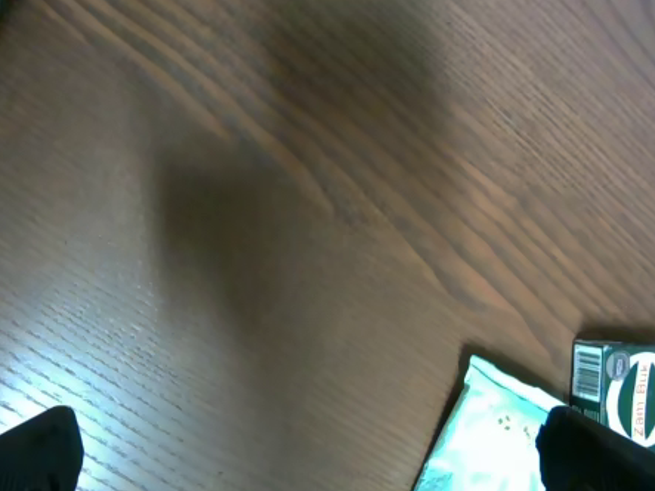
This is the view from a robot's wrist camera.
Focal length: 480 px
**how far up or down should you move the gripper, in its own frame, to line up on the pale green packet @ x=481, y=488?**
13.4 centimeters down

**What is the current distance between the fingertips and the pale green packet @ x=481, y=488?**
18.7 centimeters

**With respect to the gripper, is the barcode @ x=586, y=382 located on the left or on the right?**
right

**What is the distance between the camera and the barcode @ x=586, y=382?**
27.9 centimeters

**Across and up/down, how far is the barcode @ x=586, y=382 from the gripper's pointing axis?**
16.5 centimeters right, 11.2 centimeters down

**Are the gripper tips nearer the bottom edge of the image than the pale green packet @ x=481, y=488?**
no

